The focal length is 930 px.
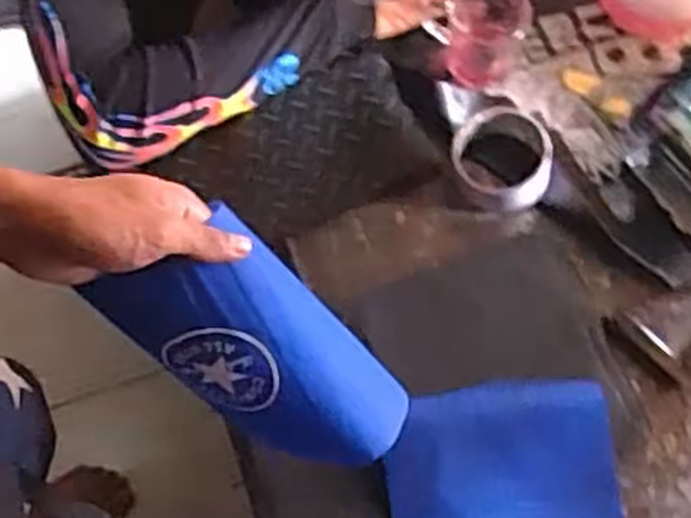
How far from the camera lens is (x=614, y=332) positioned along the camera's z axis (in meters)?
0.805

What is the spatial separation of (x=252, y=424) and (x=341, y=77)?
421mm

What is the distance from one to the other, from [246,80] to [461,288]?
27.5 cm

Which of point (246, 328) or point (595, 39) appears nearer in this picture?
point (246, 328)

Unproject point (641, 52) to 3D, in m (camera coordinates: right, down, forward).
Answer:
(0.284, -0.198, 0.894)

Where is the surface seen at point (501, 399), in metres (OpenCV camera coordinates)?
(0.128, 0.116, 0.766)

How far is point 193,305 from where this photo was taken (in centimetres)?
52.8

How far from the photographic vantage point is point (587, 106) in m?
0.876

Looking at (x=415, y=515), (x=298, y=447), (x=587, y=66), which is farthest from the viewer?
(x=587, y=66)

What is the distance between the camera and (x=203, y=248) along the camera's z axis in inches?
19.71

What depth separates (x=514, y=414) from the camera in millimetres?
763

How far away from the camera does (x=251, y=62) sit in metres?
0.881

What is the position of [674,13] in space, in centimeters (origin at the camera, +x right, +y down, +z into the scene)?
(32.1, -23.9, 90.9)

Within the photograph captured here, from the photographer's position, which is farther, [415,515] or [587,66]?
[587,66]

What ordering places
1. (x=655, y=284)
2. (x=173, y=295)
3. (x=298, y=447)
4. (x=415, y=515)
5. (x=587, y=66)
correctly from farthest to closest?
(x=587, y=66), (x=655, y=284), (x=415, y=515), (x=298, y=447), (x=173, y=295)

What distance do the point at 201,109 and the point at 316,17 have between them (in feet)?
0.468

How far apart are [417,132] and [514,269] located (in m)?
0.163

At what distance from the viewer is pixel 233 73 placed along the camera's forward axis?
0.862m

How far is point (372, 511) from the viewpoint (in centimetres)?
75.4

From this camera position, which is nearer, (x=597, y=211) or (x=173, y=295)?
(x=173, y=295)

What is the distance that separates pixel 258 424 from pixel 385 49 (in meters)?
0.461

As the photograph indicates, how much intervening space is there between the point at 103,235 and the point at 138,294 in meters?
0.067

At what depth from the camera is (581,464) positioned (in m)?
0.754
